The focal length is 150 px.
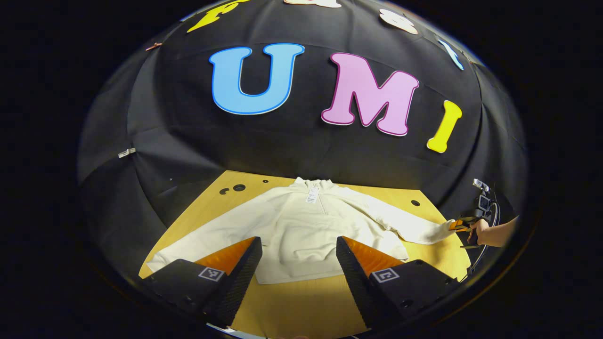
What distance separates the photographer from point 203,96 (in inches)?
16.54

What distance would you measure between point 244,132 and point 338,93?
38.9cm

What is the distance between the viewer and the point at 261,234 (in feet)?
1.337

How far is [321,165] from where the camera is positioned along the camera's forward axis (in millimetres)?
652

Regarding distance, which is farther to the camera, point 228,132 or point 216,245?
point 228,132

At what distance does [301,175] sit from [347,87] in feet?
1.544

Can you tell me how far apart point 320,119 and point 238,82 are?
0.332 metres

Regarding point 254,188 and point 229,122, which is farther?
point 254,188

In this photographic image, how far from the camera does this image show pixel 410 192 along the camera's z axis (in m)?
0.707

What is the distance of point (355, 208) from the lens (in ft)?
1.908

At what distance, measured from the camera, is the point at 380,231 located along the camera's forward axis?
42.8 centimetres

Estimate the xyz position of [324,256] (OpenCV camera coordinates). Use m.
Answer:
(0.065, 0.263, 0.353)

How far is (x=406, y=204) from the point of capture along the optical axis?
0.606m

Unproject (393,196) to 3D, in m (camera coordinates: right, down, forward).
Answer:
(0.480, 0.140, 0.666)

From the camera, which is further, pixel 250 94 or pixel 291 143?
pixel 291 143

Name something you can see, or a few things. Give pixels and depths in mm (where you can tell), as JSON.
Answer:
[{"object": "cream long-sleeved garment", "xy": [306, 226], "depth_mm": 470}, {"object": "wooden table", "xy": [302, 305]}]

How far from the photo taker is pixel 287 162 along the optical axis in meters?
0.653

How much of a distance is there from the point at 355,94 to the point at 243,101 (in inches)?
15.25
